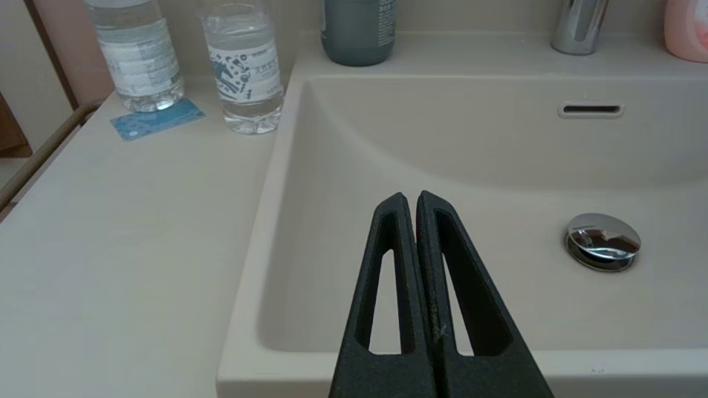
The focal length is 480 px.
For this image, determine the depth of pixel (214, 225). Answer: 38.0 cm
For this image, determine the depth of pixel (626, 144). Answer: 48.7 cm
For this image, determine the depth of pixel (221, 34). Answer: 42.8 cm
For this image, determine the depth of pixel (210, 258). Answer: 35.1 cm
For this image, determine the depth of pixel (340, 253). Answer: 38.2 cm
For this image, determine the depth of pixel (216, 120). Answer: 50.1 cm
